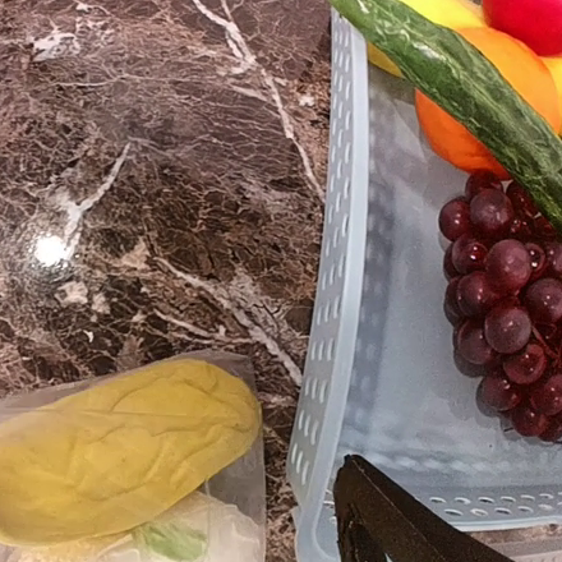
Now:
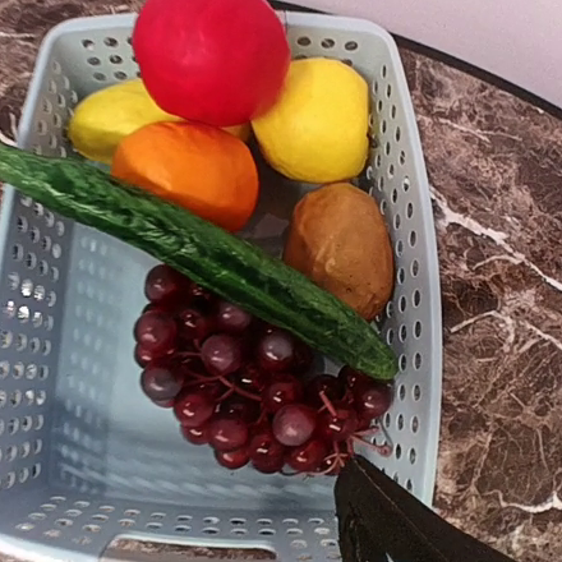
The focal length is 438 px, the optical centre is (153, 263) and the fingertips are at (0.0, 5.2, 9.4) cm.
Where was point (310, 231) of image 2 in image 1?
out of view
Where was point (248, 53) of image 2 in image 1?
out of view
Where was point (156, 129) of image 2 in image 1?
[499, 35]
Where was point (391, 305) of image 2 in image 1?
out of view
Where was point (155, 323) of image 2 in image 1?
[517, 253]
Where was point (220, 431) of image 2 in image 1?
[552, 388]
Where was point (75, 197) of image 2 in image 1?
[474, 77]
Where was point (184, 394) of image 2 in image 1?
[527, 346]
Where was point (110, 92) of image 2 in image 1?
out of view
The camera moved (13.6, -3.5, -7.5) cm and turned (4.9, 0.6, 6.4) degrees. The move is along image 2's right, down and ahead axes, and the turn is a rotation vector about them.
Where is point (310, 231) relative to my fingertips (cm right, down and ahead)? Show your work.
In image 1: out of view, so can't triangulate
Depth by eye ≈ 21.4 cm
Right of the camera ≈ 8.0 cm
Down from the camera ≈ -1.7 cm
From the fingertips = (right, down, depth) - fingertips = (8.0, -1.7, 21.4) - (0.0, 5.2, 9.4) = (8.0, -6.9, 12.0) cm
Would the fingertips close on that exact spot? no
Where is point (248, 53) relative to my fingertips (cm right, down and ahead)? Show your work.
In image 1: out of view, so can't triangulate
Depth by eye ≈ 17.5 cm
Right of the camera ≈ 4.2 cm
Down from the camera ≈ -9.3 cm
From the fingertips = (right, down, depth) - fingertips = (4.2, -9.3, 17.5) - (0.0, 5.2, 9.4) = (4.2, -14.5, 8.1) cm
Would the fingertips close on that exact spot? no
